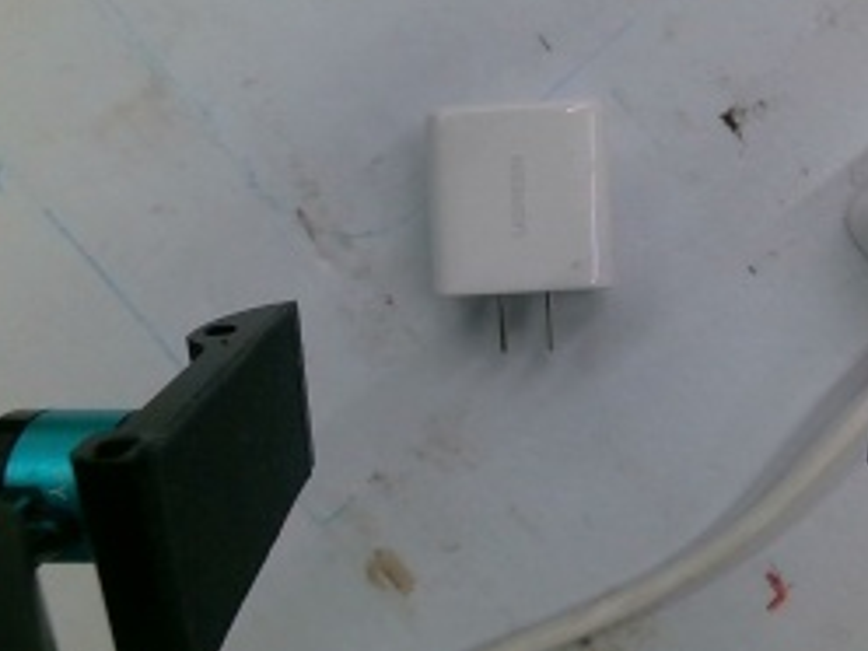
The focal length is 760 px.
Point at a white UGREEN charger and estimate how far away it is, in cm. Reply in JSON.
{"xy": [523, 222], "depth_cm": 19.2}
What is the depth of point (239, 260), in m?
0.223
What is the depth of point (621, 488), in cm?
22.1
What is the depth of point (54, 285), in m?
0.225
